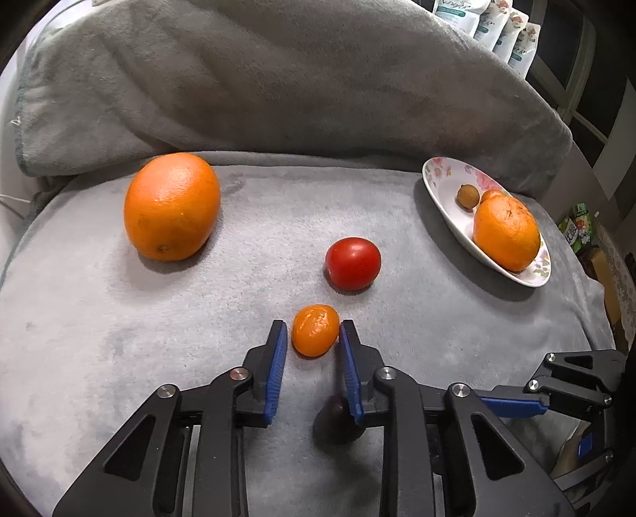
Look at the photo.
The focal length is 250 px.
From the look of it, the spot at (109, 210) is 15.2 centimetres from the camera.
In camera coordinates, the spot at (412, 397) has a depth of 6.4 centimetres.
Looking through the camera, the spot at (285, 348) is about 11.1 centimetres away.
In this photo, of the spot at (392, 171) and the spot at (134, 311), the one closer to the camera is the spot at (134, 311).
Along the camera's viewing axis, the spot at (106, 281) is 11.9 centimetres out.
The range from the camera to the spot at (231, 378) is 7.5 centimetres.
